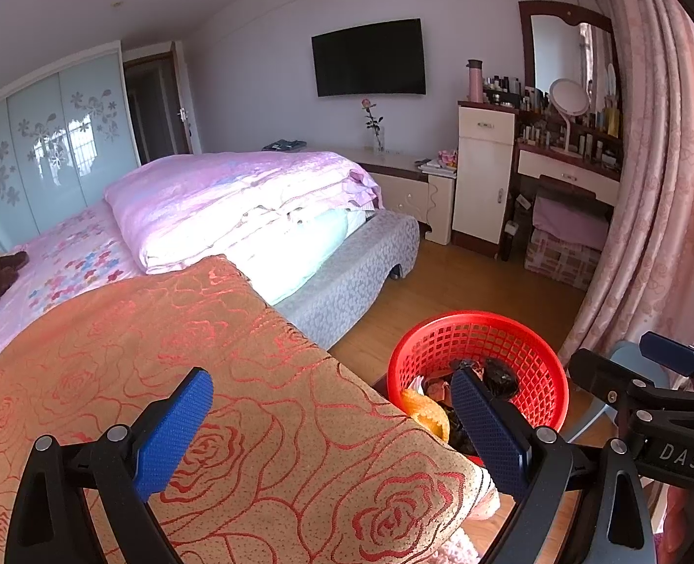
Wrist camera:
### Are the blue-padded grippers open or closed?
They are open

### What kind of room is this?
It is a bedroom with a wall-mounted TV, a wardrobe and a dressing table.

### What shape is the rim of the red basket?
Round

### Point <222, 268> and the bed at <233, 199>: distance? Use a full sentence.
Measured point to point, point <222, 268> and the bed at <233, 199> are 42.8 centimeters apart.

